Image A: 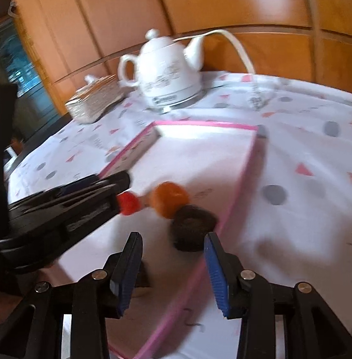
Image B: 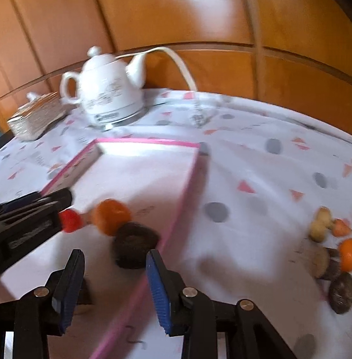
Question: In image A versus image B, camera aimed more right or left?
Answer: left

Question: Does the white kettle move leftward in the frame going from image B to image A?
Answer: no

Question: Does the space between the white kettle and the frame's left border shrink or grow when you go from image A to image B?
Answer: shrink

